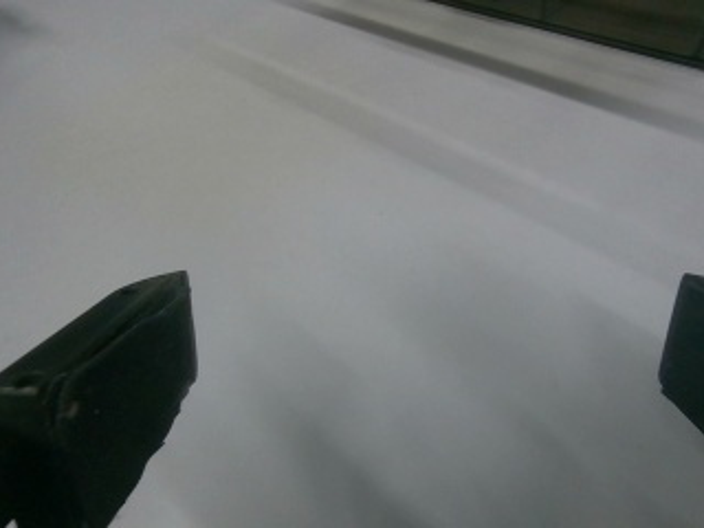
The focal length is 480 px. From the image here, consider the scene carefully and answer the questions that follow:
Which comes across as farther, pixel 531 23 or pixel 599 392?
pixel 531 23

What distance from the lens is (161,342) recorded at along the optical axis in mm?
76

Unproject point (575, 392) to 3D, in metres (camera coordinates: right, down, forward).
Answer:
(0.059, 0.034, 0.124)

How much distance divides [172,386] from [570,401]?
0.323ft

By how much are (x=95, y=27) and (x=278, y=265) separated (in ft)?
0.935

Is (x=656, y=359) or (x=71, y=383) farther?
(x=656, y=359)

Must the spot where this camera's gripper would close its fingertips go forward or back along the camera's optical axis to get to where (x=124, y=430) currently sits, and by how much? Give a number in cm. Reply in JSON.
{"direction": "back", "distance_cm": 4.4}

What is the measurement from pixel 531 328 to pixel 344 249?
69 millimetres

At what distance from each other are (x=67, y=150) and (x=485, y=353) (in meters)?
0.231

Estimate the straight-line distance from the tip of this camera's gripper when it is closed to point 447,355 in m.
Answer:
0.036

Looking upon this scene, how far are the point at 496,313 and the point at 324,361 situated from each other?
0.177 feet

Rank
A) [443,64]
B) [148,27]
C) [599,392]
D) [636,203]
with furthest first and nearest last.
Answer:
[148,27] > [443,64] > [636,203] > [599,392]

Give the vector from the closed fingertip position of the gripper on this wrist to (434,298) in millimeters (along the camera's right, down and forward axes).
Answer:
(11, 4, 40)

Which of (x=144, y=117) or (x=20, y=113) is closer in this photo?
(x=144, y=117)

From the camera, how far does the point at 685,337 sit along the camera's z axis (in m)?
0.078

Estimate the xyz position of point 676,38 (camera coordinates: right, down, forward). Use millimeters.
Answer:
(138, -96, 194)

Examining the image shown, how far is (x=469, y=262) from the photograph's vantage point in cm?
15.7

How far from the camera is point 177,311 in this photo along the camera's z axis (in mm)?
81

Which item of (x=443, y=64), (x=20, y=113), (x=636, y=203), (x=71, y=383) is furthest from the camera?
(x=20, y=113)

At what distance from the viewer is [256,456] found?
13.2 cm

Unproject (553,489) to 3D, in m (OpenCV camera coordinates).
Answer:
(0.048, 0.054, 0.111)

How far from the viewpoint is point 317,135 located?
217 mm

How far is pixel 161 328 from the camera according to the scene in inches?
3.01

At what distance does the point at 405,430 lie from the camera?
12.7cm

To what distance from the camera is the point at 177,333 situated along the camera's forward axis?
0.080m

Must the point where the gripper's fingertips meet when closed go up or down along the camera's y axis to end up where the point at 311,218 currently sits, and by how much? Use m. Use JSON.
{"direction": "up", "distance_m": 0.024}

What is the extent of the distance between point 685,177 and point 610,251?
45mm
